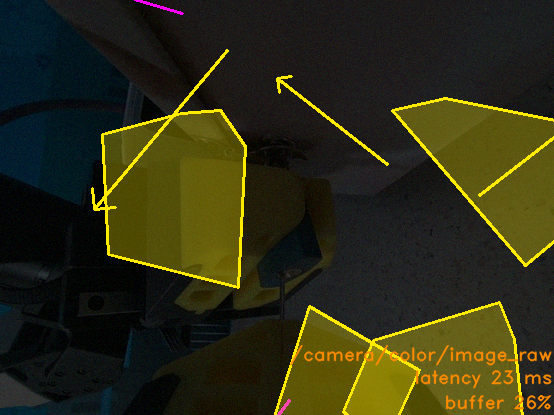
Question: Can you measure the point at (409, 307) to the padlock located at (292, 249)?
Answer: 11.5 cm

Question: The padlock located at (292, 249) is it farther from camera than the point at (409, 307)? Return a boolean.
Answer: false

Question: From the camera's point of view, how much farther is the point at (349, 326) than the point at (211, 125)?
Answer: 14.6 cm

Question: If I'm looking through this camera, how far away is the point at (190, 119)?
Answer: 9.2 cm

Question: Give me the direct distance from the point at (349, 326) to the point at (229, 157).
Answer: 17.6 cm

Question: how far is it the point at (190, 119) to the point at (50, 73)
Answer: 77.8 cm

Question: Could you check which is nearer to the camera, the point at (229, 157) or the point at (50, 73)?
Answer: the point at (229, 157)

